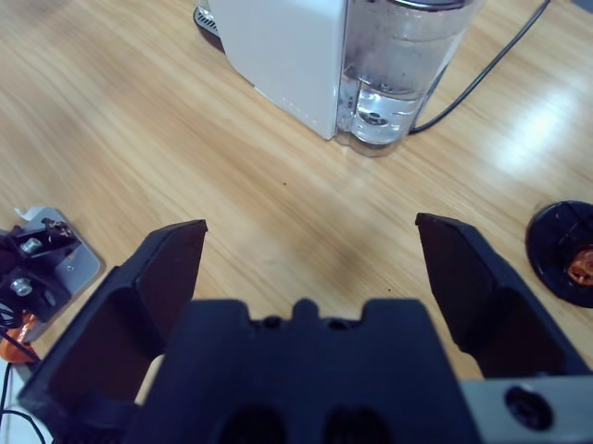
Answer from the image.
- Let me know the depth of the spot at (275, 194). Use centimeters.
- 30.9 centimeters
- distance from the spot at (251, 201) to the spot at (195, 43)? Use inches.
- 10.1 inches
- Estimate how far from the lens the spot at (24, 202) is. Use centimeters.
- 32.1 centimeters
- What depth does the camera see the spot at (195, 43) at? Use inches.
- 14.9 inches
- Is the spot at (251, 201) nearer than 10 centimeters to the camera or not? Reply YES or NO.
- NO
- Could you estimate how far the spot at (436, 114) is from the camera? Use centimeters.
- 33.0 centimeters
